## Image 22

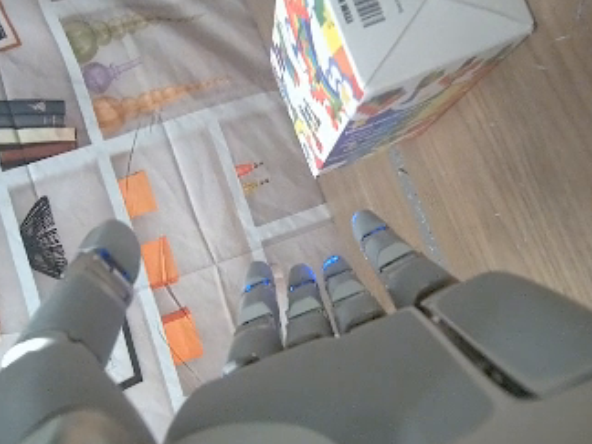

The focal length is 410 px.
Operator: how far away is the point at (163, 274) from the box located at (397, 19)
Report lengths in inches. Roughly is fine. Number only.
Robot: 18
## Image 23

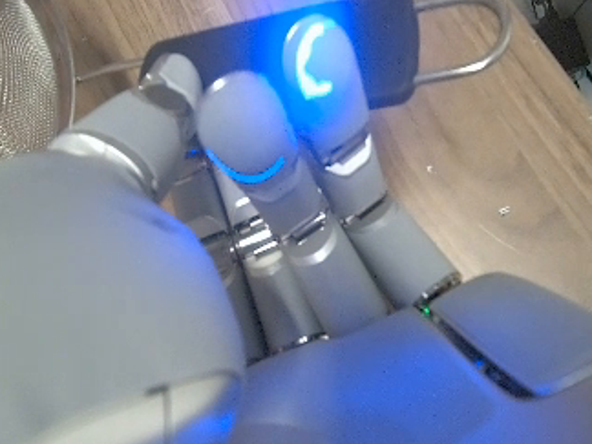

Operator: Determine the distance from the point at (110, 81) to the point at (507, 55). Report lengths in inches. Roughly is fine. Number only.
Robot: 8
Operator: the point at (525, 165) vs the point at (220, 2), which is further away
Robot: point at (220, 2)
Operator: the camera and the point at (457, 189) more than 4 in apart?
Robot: Yes
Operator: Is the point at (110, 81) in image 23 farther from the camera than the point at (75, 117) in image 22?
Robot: No
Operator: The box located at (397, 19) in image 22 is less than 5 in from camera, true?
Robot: No
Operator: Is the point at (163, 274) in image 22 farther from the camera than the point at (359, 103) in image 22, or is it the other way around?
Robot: point at (163, 274) in image 22
